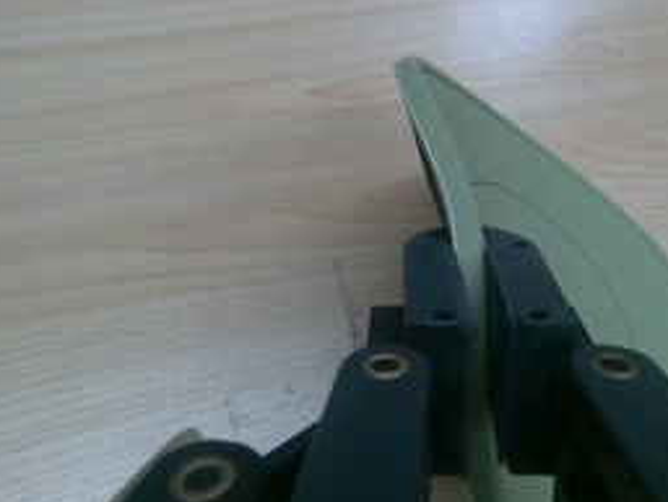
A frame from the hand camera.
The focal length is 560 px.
Question: distance from camera to point column 27, row 485? (in mm) No need to be exact.
Answer: 165

Question: Work out how far point column 29, row 500 is from the camera's viewpoint. (in mm) No need to be exact.
Answer: 163

Question: How far away does point column 48, row 175 sit from the point where this was shot? (in mm) No need to be exact.
Answer: 213

